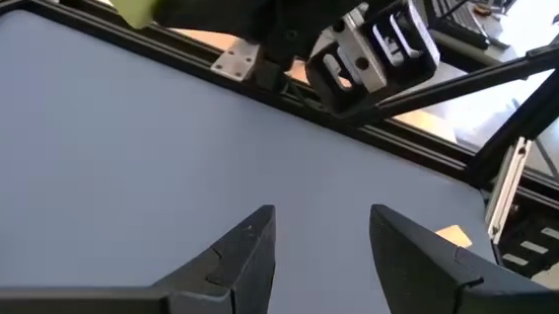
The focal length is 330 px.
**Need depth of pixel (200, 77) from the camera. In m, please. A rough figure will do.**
0.50

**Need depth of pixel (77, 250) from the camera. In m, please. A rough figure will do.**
0.28

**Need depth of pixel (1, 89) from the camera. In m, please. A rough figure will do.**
0.38

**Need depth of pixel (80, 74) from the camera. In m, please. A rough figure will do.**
0.43

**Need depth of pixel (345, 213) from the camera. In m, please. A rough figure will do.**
0.39

